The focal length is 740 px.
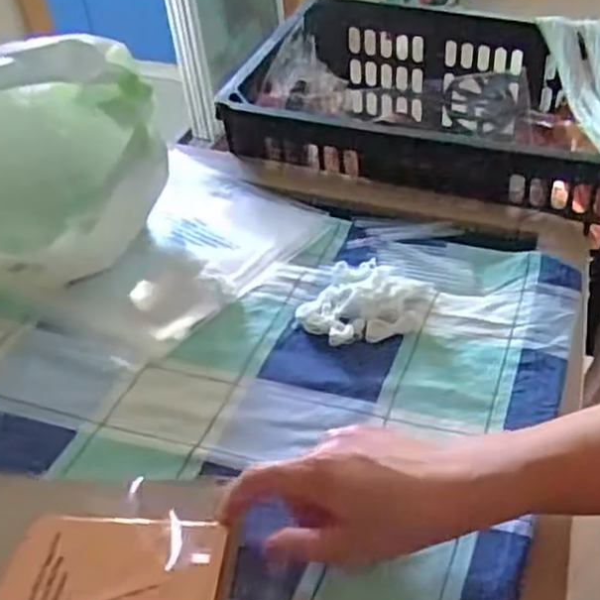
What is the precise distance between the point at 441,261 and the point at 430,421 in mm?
170

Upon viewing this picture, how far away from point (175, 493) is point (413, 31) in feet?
2.170

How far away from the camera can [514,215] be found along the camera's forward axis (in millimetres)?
653

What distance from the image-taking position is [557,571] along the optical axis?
45.3 centimetres

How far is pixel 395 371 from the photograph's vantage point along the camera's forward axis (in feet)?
1.708

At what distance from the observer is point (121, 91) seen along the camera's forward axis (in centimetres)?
66.3

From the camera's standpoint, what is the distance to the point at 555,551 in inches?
18.01

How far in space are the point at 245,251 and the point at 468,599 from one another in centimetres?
34.5

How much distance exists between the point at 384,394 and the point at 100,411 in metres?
0.187

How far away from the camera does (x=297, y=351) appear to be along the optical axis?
1.799ft

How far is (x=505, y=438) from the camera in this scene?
406 mm

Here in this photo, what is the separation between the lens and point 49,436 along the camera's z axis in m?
0.513

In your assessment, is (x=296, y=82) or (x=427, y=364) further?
(x=296, y=82)

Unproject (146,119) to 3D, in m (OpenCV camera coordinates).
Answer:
(-0.122, -0.152, 0.651)

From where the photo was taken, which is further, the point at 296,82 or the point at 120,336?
the point at 296,82

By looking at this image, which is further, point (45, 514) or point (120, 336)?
point (120, 336)

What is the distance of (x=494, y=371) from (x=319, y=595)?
195 millimetres

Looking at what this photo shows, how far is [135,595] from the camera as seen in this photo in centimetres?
40.6

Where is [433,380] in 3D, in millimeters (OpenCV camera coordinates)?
(97, 57, 512)

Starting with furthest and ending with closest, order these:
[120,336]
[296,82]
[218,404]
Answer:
[296,82], [120,336], [218,404]

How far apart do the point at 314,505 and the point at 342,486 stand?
0.019m

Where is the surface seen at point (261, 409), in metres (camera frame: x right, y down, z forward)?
(-0.022, 0.074, 0.514)

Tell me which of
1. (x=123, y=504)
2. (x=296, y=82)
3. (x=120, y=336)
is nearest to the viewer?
(x=123, y=504)
